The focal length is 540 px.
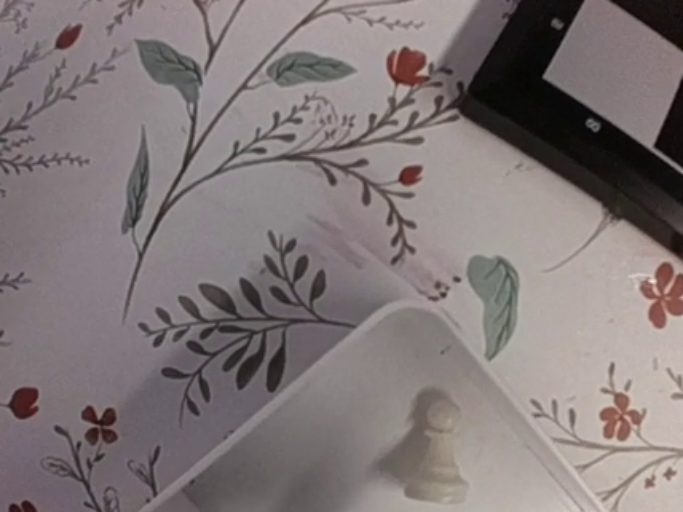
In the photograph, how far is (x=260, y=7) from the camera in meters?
0.14

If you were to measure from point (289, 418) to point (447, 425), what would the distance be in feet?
0.13

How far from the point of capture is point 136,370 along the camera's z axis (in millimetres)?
136

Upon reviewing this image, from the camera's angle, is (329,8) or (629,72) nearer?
(629,72)

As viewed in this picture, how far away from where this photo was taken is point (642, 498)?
125mm

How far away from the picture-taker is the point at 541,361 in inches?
5.13

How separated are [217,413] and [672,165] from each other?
13.2cm

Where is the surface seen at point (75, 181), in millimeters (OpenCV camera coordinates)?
(-75, -22, 142)

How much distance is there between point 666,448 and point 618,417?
1.9cm

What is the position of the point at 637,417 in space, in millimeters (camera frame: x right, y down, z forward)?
(80, 43, 127)

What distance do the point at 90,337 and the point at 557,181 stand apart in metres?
0.13

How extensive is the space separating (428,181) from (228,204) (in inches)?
2.02

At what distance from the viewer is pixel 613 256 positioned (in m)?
0.13

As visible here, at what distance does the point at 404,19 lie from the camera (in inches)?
5.54

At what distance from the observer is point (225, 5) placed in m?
0.14

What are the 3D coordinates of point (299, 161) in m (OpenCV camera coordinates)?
(-0.011, -0.024, 0.138)

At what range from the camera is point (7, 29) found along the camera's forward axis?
14.9 centimetres

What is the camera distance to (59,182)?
14.2 centimetres

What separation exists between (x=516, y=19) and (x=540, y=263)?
0.06 m
